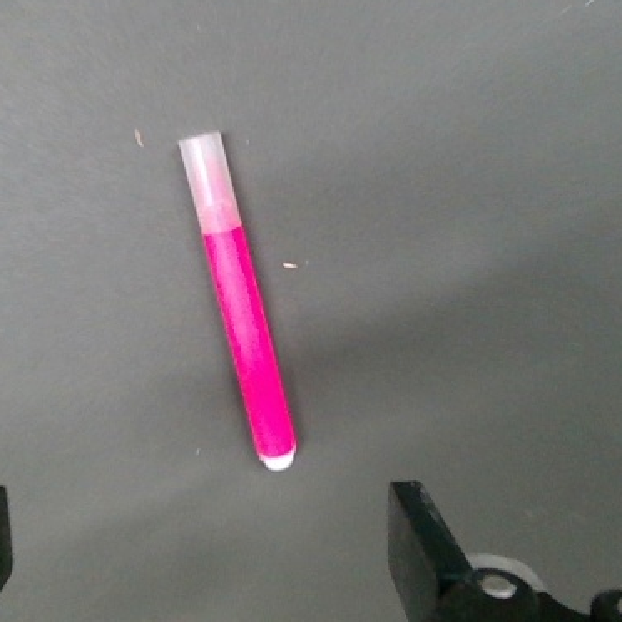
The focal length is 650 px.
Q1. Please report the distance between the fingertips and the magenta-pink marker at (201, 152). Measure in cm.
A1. 13.6 cm from the fingertips.

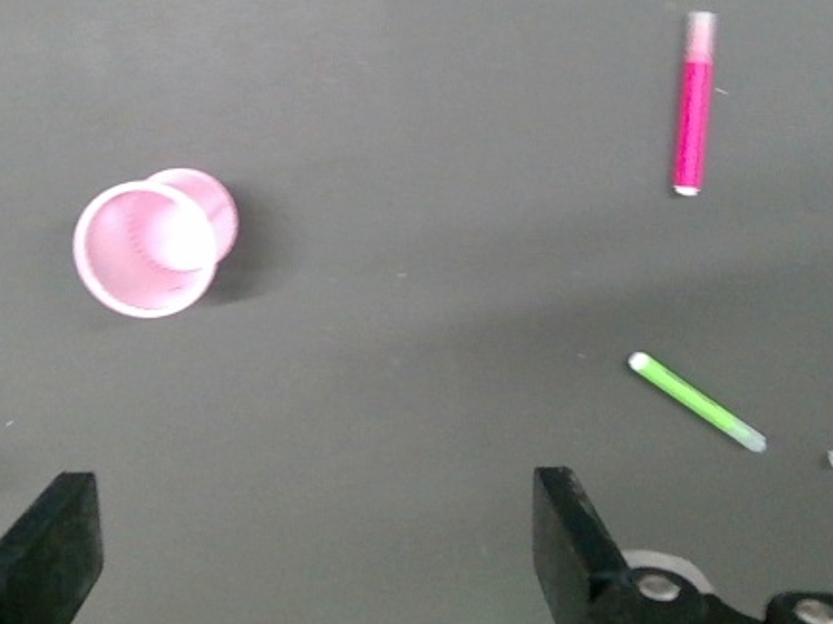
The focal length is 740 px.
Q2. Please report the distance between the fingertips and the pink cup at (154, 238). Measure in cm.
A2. 43.2 cm from the fingertips.

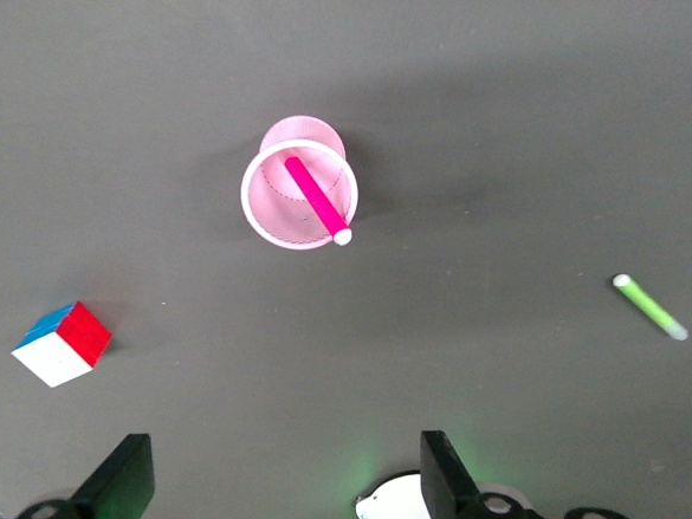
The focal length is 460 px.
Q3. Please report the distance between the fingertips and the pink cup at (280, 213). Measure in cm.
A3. 27.7 cm from the fingertips.

